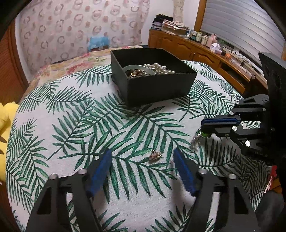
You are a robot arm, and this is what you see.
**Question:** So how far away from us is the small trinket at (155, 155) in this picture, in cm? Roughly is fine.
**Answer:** Approximately 13 centimetres

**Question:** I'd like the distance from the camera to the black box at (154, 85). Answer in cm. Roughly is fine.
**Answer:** Approximately 15 centimetres

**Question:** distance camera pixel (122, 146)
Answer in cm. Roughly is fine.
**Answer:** Approximately 13 centimetres

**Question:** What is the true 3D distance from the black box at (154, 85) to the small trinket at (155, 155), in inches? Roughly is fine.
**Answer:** Approximately 4 inches

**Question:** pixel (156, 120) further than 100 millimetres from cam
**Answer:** Yes

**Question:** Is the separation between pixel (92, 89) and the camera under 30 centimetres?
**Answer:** Yes

